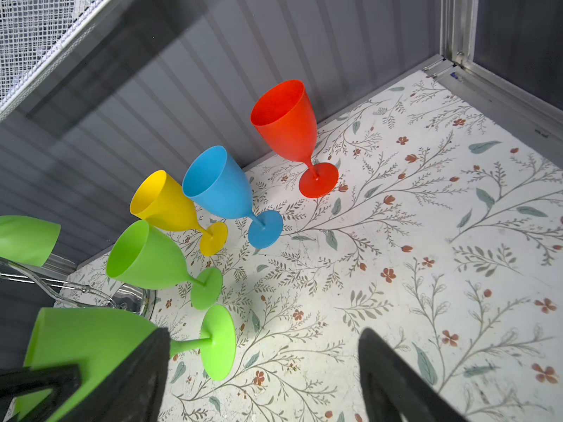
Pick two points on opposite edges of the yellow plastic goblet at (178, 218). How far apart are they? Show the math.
Actual size ≈ 18.5 cm
Endpoints: (140, 185), (217, 252)
Size in the image = sqrt((217 - 140)^2 + (252 - 185)^2) = 102 px
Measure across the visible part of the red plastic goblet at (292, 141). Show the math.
Actual size ≈ 18.4 cm
Endpoints: (272, 89), (314, 197)
Size in the image = sqrt((314 - 272)^2 + (197 - 89)^2) = 116 px
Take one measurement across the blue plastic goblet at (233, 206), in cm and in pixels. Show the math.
Actual size ≈ 18.5 cm
Endpoints: (195, 160), (267, 246)
Size in the image = sqrt((267 - 195)^2 + (246 - 160)^2) = 112 px
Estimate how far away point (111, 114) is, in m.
0.485
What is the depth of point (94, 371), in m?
0.171
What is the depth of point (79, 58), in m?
0.412
